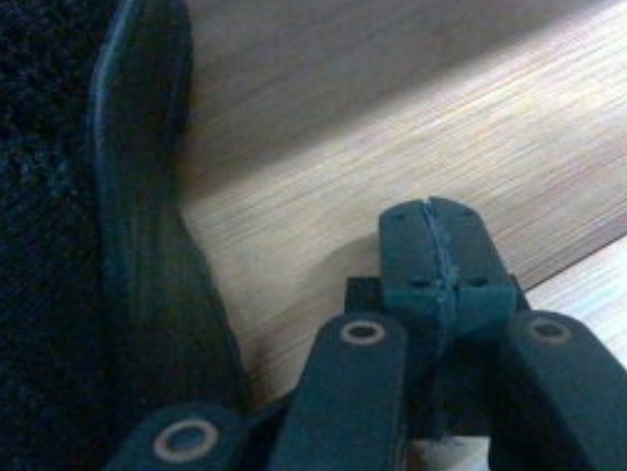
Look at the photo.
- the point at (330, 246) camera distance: 12 cm
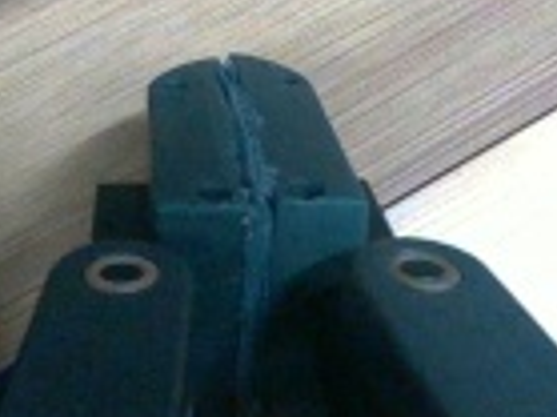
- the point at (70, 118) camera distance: 12 cm
